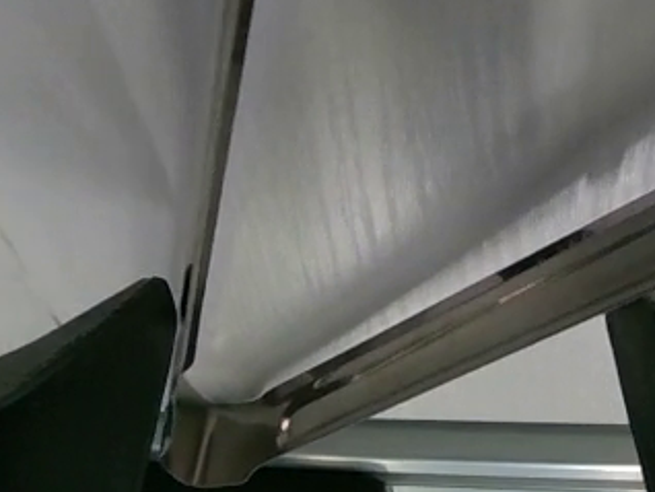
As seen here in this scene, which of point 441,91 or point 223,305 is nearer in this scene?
point 441,91

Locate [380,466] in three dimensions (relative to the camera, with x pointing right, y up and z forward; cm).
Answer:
(1.6, -6.7, 24.8)

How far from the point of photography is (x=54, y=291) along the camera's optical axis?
198 mm

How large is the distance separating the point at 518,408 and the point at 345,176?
94 mm

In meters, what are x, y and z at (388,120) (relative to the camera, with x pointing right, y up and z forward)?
(0.011, 0.022, 0.139)

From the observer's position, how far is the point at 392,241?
16.5 centimetres

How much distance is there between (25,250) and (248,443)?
7.9 centimetres

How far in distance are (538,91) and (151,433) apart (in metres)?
0.086

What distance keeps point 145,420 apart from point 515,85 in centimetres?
8.2

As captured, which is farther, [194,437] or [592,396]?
[194,437]

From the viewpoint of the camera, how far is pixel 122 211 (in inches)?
6.69

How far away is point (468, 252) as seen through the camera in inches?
6.44

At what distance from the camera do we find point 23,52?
0.462ft

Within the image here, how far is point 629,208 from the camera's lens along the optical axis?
137 millimetres

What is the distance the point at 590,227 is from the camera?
14.8 cm

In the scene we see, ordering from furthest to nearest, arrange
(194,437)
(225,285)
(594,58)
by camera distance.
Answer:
(194,437), (225,285), (594,58)

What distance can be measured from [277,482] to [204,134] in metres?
0.151

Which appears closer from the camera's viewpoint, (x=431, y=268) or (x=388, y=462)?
(x=431, y=268)

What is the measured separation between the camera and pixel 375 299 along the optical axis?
0.594ft

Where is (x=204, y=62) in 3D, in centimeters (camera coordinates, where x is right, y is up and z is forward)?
(-2.0, 3.1, 13.6)

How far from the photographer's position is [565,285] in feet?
0.441

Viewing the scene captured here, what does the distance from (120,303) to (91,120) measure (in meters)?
0.039

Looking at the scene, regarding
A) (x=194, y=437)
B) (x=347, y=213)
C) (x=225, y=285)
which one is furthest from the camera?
(x=194, y=437)
